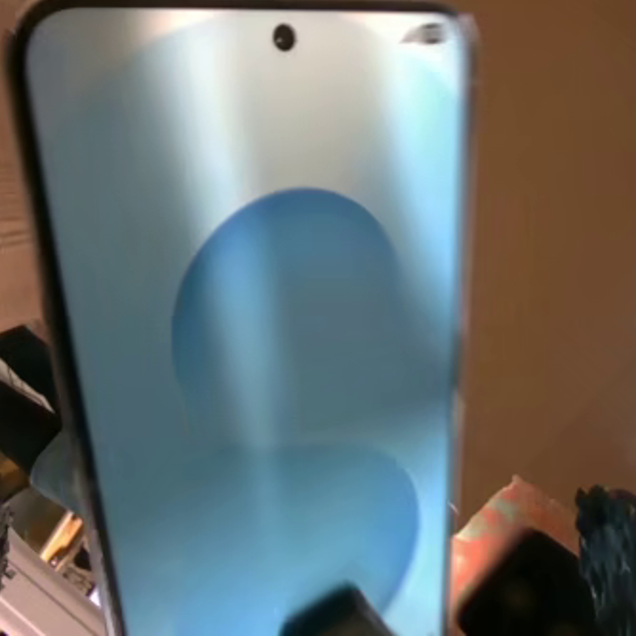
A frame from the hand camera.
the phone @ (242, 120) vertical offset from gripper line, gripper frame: up 2.2 inches
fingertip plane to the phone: 0.6 inches
